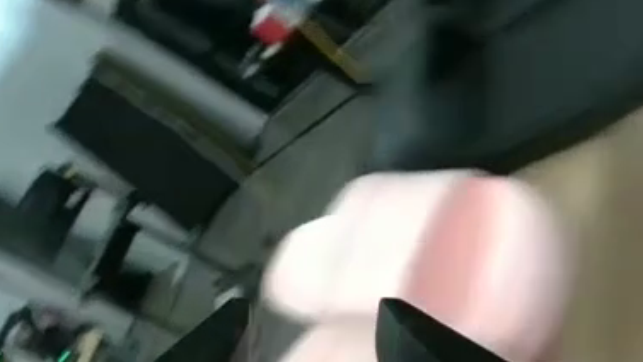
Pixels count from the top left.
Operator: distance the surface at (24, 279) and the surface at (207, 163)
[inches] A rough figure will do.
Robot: about 62in
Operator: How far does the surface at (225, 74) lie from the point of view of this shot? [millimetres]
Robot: about 4750mm
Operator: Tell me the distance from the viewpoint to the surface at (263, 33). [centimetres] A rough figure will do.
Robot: about 256cm
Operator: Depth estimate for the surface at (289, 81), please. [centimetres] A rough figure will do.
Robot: about 486cm
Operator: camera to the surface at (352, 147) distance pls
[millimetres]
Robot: about 3281mm
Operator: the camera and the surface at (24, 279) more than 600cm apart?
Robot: no
